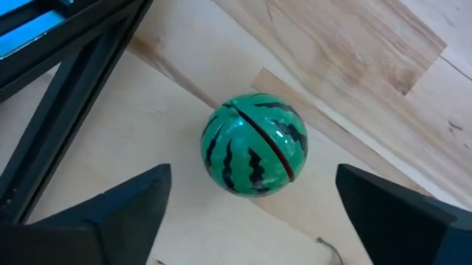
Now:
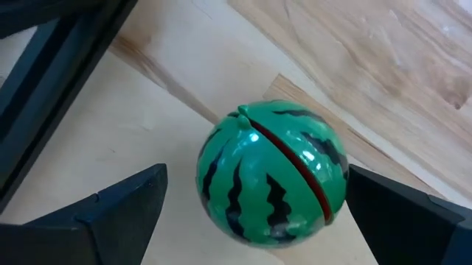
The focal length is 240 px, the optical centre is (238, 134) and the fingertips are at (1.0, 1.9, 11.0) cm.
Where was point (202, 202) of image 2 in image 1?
[205, 166]
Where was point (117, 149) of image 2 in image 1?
[136, 126]
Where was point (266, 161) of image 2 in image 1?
[249, 138]
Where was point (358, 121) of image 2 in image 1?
[325, 104]
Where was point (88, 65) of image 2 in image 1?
[111, 65]
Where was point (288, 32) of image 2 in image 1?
[270, 33]
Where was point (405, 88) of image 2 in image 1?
[363, 78]
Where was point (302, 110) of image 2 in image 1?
[276, 102]
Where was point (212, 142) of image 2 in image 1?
[211, 125]
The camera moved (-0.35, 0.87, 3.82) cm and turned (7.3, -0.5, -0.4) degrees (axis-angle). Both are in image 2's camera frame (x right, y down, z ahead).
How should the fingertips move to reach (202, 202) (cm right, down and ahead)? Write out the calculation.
Match in image 1: (205, 166)
Lens distortion: small
With the camera's turn undone = (205, 166) rotated by (-7.3, 0.5, 0.4) degrees = (206, 198)
Disparity in x = 206 - 202 = 4 px, too small to triangulate
Depth by eye ~ 9.3 cm
Right of the camera = (x - centre x) * depth / focal length = (202 - 238) * 9.3 / 240 = -1.4 cm
Down from the camera = (y - centre y) * depth / focal length = (202 - 134) * 9.3 / 240 = 2.6 cm
Offset = (right, down, depth) - fingertips = (-1.4, 2.6, 9.3) - (1.0, 1.9, 11.0) = (-2.4, 0.7, -1.7) cm
Between the fingers? maybe
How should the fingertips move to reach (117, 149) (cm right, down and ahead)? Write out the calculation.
Match in image 1: (136, 126)
Lens distortion: small
With the camera's turn undone = (136, 126) rotated by (-7.3, 0.5, 0.4) degrees = (138, 156)
Disparity in x = 138 - 117 = 21 px
Pixels from centre = 138 - 238 = -100 px
Depth = (focal length * move right - pixels from centre * move ahead) / disparity = (240 * (-0.35) - (-100) * 3.82) / 21 = (-84 - (-382)) / 21 = 298 / 21 = 14.2 cm
Right of the camera = (x - centre x) * depth / focal length = (117 - 238) * 14.2 / 240 = -7.2 cm
Down from the camera = (y - centre y) * depth / focal length = (149 - 134) * 14.2 / 240 = 0.9 cm
Offset = (right, down, depth) - fingertips = (-7.2, 0.9, 14.2) - (1.0, 1.9, 11.0) = (-8.2, -1.0, 3.2) cm
Between the fingers? no
